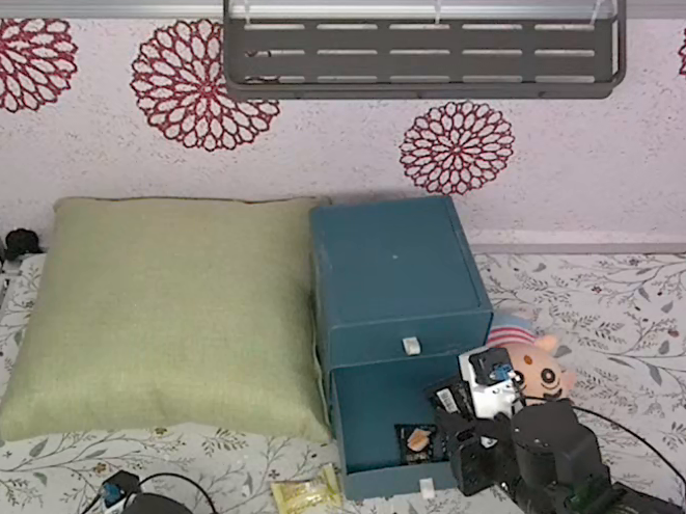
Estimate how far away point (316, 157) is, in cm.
115.7
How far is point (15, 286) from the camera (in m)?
1.219
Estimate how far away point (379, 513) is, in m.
0.956
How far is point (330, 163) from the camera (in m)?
1.174
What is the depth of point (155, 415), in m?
0.962
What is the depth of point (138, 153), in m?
1.150
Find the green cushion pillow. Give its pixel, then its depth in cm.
(225, 336), 97.6 cm
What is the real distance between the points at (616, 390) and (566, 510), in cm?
48.7
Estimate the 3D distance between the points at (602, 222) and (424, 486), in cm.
63.0
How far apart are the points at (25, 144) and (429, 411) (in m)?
0.716
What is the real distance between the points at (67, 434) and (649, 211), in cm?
95.3
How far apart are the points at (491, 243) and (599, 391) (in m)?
0.325
